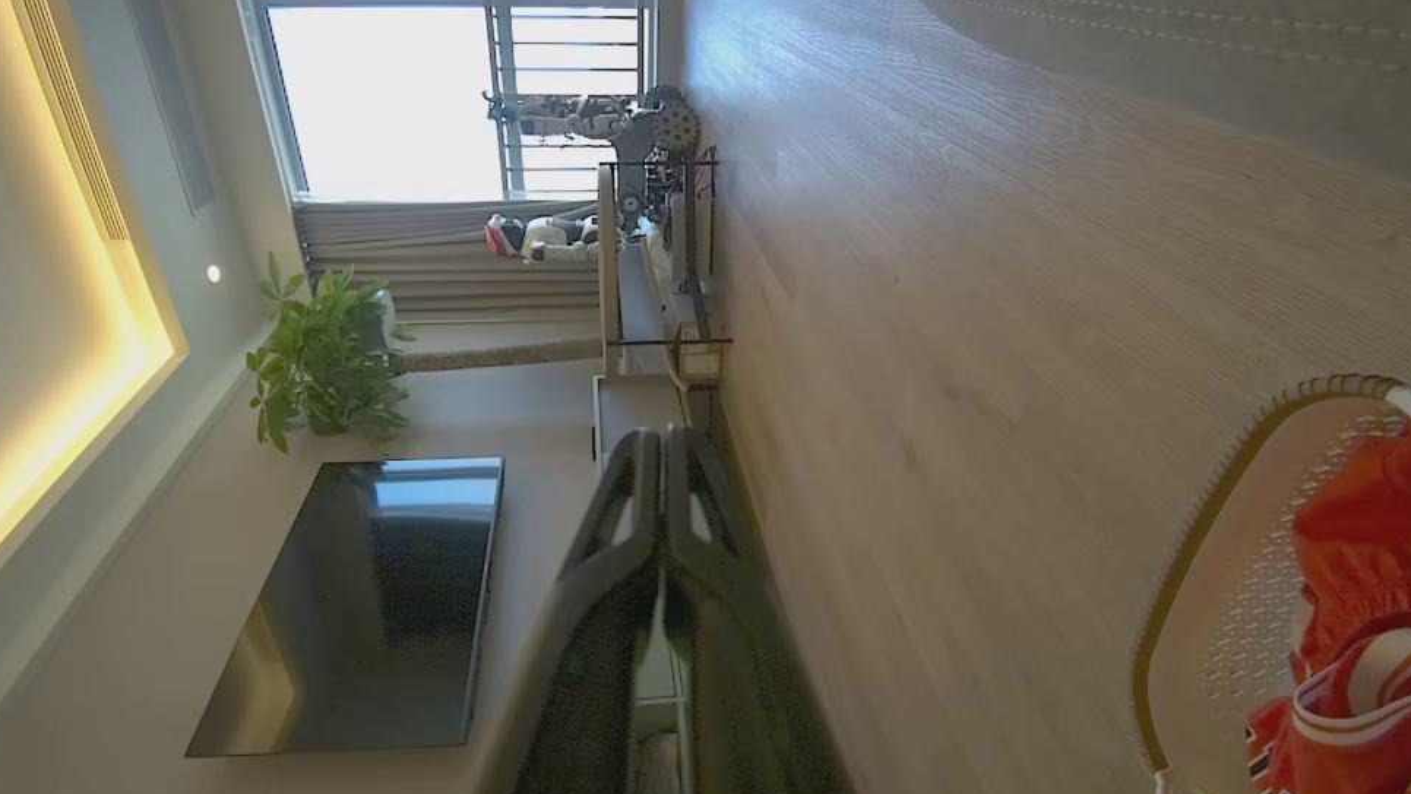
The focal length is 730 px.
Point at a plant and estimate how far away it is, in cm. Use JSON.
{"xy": [323, 367], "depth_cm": 336.4}
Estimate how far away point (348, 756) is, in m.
2.078
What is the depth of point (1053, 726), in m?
0.788
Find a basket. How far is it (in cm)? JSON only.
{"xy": [1214, 645], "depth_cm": 41.9}
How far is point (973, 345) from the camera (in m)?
0.933
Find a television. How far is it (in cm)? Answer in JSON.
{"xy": [348, 674], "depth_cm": 218.3}
